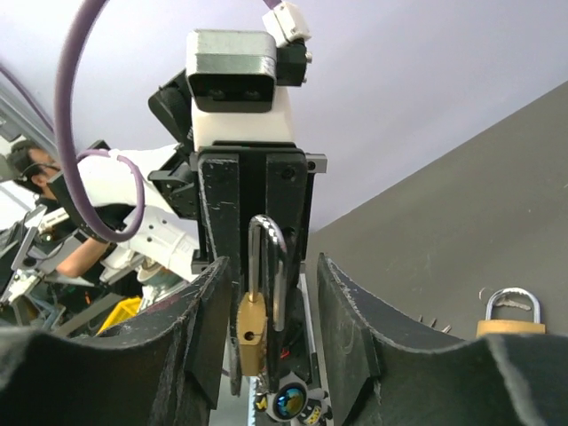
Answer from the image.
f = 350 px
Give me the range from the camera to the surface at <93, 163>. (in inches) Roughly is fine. Approx. 16 inches
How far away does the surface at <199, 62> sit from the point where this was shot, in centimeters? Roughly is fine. Approx. 15 centimeters
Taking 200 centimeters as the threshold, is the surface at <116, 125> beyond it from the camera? Nope
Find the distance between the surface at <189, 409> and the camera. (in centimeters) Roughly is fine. Approx. 8 centimeters
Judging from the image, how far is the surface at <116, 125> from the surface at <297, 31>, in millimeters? Approx. 644 millimeters
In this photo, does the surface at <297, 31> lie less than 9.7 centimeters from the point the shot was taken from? Nope
